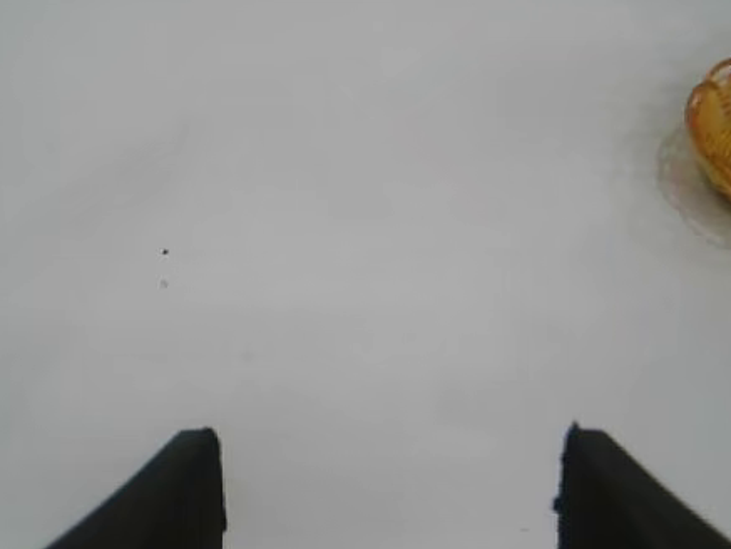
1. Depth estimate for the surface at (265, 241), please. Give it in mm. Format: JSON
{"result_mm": 444}
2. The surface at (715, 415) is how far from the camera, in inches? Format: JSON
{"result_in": 14.6}
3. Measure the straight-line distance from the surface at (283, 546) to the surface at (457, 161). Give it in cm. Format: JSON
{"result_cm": 22.8}
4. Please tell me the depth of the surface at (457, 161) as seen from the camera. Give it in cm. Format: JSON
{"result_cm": 47.3}
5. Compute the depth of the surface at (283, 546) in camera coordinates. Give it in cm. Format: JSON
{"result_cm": 34.7}
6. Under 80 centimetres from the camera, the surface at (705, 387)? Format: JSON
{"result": true}
